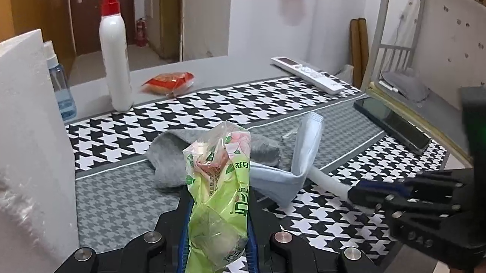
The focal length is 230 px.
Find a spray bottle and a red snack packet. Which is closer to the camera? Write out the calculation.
Spray bottle: at (113, 42), depth: about 27.6 cm
Red snack packet: at (176, 82), depth: about 37.4 cm
Depths: 27.6 < 37.4
Closer to the camera: spray bottle
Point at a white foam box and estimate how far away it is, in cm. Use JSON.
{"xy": [19, 144], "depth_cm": 9.9}
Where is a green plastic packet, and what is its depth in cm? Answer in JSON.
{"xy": [218, 160], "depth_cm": 11.6}
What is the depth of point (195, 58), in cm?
190.8
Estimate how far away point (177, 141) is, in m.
0.256
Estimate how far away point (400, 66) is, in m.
1.409
